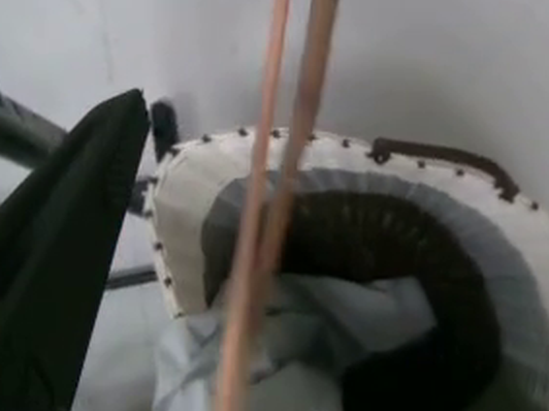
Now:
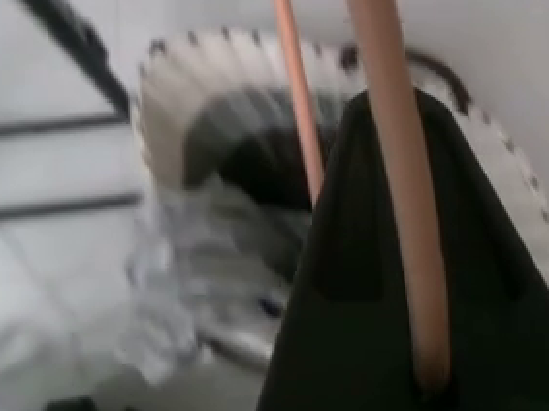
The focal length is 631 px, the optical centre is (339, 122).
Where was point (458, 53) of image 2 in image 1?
[473, 83]
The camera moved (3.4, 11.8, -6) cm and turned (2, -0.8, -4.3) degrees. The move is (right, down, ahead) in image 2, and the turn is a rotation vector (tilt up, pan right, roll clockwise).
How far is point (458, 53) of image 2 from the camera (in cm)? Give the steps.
In image 1: (473, 83)
Lens distortion: small
Corrected for the turn = (473, 83) rotated by (-2, 0.8, 4.3) degrees = (484, 115)
Shift in y = 115 - 53 = 62 px
Pixels from centre = 115 - 122 = -7 px
Depth = (focal length × move down - pixels from centre × move ahead) / shift = (631 × 11.8 - (-7) × (-6)) / 62 = (7445.8 - 42) / 62 = 7403.8 / 62 = 119.4 cm
